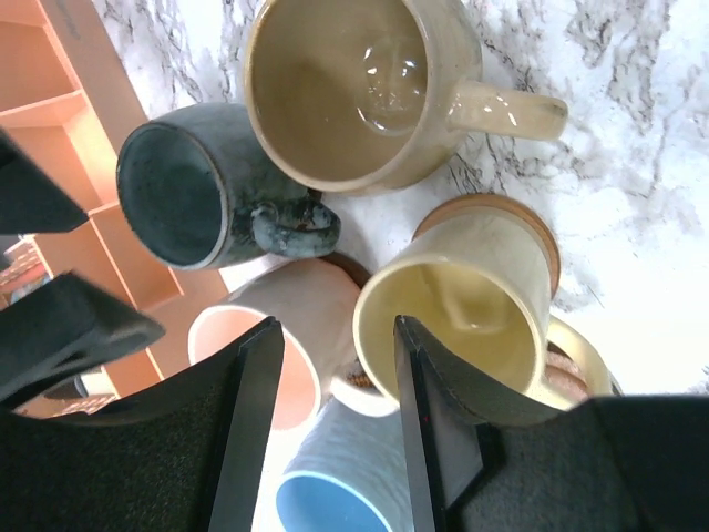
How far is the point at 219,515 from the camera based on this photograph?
80mm

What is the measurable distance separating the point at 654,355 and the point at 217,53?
0.33 meters

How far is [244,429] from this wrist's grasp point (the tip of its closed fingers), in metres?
0.06

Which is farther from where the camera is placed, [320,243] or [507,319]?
[507,319]

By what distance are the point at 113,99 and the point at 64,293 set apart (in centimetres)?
26.3

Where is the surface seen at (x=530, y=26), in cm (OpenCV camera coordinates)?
(8.6, -12.3, 21.6)

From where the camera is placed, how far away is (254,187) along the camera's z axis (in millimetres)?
225

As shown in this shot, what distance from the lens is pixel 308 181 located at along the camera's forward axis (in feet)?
0.62

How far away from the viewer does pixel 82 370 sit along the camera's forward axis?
0.529 ft

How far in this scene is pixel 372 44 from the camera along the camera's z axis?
9.08 inches

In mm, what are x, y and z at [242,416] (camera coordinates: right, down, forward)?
(-25, 31, 94)

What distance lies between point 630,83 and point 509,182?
0.07m

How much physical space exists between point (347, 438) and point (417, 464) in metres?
0.19

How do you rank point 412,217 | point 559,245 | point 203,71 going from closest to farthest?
1. point 559,245
2. point 412,217
3. point 203,71

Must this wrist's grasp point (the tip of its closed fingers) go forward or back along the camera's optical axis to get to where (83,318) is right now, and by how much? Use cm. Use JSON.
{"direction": "back", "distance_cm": 3.2}

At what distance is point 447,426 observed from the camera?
0.226 ft

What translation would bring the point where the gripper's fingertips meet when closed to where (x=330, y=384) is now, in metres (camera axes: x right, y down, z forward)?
(-0.008, 0.043, 0.089)

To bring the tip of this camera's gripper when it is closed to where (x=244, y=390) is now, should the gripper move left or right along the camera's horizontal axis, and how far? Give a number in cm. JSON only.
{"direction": "left", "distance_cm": 1.8}

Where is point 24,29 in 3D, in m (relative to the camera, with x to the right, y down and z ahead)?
(-0.264, -0.192, 0.341)

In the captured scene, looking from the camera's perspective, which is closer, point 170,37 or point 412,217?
point 412,217

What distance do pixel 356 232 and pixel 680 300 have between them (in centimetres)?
19.1

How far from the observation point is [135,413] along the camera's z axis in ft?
0.22

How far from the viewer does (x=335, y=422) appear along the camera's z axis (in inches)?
11.47

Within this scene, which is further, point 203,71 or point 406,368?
point 203,71

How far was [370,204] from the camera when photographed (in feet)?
0.94

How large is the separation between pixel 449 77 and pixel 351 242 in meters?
0.15

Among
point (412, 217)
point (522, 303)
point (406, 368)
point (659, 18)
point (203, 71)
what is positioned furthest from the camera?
point (203, 71)
